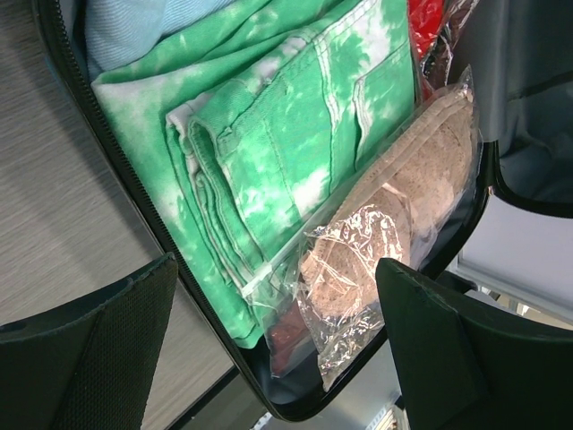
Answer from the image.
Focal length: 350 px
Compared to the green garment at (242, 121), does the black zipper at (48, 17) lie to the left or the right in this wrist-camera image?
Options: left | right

left

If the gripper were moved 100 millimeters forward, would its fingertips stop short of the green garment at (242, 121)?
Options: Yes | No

No

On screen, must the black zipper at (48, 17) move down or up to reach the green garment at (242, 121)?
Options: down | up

down

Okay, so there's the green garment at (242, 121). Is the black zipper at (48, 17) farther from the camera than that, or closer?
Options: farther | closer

closer

